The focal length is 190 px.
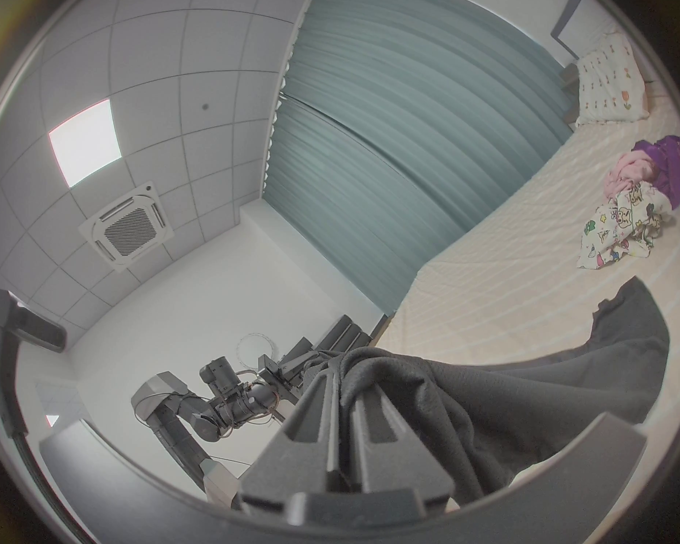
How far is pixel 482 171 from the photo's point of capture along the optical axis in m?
1.170

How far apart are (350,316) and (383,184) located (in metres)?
1.780

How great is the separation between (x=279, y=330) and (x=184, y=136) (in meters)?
2.592

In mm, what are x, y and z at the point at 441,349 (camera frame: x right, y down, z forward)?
(354, 269, 580)

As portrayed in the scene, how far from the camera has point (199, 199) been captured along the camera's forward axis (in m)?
2.054

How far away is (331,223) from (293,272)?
957 mm

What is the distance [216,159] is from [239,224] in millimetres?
1357

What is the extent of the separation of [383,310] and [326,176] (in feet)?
6.847

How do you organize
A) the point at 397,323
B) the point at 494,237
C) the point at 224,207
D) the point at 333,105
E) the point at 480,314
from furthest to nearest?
the point at 224,207 > the point at 333,105 > the point at 397,323 > the point at 494,237 > the point at 480,314

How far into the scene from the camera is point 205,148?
1.598 metres

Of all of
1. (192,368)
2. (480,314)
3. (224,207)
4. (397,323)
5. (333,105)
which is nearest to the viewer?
(480,314)

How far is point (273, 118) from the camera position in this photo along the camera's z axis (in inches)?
77.16

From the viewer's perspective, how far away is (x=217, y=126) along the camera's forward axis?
4.944 feet

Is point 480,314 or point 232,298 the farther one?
point 232,298

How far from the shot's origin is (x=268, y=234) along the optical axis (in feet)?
9.156

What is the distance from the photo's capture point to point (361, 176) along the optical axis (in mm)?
1853

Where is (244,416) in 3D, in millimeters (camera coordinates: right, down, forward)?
(-253, 386, 395)

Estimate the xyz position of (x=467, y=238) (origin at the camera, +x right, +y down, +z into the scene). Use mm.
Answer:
(892, -233, 1156)

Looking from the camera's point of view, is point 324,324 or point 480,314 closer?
point 480,314

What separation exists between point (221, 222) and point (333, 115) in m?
2.329

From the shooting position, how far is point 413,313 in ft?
3.398

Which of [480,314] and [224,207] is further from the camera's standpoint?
[224,207]

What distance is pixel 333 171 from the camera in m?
2.006
